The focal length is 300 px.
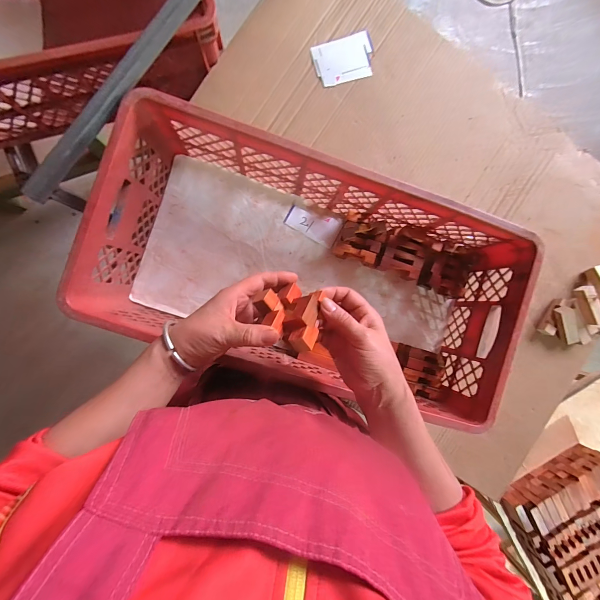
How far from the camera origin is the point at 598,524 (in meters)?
0.798

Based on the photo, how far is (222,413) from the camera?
0.252m

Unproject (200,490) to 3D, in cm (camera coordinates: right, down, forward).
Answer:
(-6.5, 12.3, 19.1)

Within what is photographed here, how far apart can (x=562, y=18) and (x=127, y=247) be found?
7.484 feet

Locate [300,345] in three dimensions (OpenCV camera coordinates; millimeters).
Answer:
(1, 49, 321)

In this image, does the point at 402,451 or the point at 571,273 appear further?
the point at 571,273

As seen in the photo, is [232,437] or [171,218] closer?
[232,437]

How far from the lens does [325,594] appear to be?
164 mm

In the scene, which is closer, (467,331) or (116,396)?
(116,396)

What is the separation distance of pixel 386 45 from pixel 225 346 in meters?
0.680

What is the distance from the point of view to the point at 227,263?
0.575 meters

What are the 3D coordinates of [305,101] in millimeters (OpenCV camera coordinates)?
(12, -400, 597)

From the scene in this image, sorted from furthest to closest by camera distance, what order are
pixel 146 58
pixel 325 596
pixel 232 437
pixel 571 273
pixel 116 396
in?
1. pixel 571 273
2. pixel 146 58
3. pixel 116 396
4. pixel 232 437
5. pixel 325 596

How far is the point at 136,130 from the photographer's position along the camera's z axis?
1.395 feet

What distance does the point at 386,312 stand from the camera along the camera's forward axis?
23.85 inches

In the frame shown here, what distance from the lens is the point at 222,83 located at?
56.8 cm

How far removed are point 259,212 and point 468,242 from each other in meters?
0.393

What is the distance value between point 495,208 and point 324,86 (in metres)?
0.440

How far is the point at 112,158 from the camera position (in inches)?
15.53

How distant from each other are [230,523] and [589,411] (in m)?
1.160

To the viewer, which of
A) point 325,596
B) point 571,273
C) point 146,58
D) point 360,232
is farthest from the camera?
point 571,273

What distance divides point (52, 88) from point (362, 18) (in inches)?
23.64

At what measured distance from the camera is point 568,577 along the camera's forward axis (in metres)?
0.789
